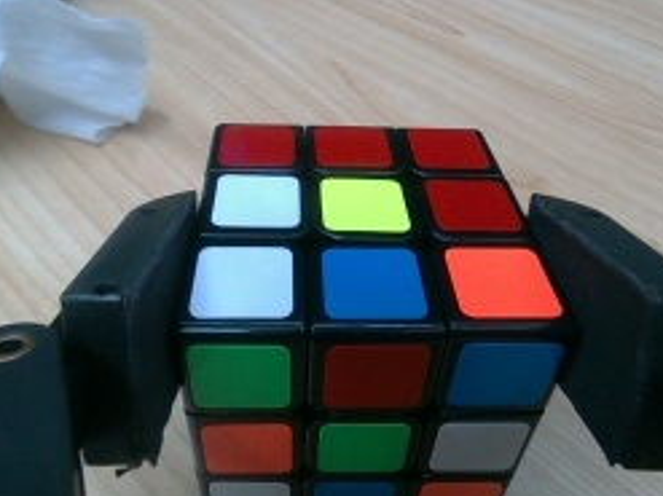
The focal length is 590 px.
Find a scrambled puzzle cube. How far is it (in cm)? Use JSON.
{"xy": [377, 325], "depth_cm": 7.0}
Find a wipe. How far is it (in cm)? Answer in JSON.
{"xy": [9, 41], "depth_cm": 17.6}
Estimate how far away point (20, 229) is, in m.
0.180
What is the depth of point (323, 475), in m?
0.090
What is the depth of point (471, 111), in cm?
21.9
